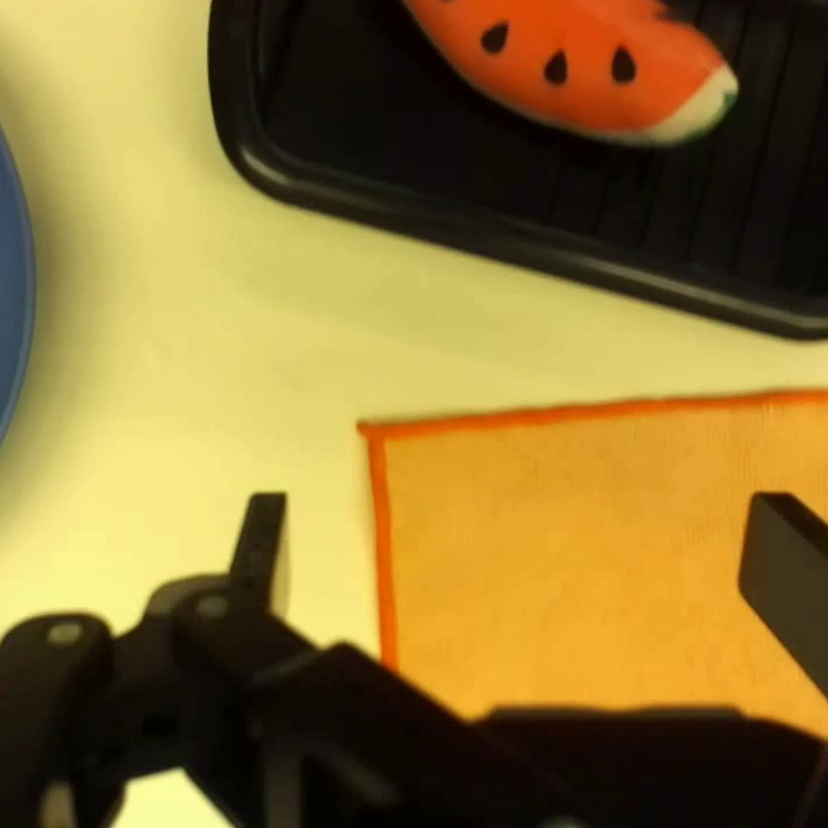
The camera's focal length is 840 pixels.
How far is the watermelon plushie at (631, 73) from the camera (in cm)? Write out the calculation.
Actual size ≈ 8.5 cm
Opposite edges: (457, 73), (734, 73)
Apparent size = 734 - 457 = 277 px
Depth = focal length * actual size / apparent size = 840 * 8.5 / 277 = 25.8 cm
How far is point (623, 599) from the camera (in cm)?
30.3
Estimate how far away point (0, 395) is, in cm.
27.0
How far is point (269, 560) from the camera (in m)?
0.130
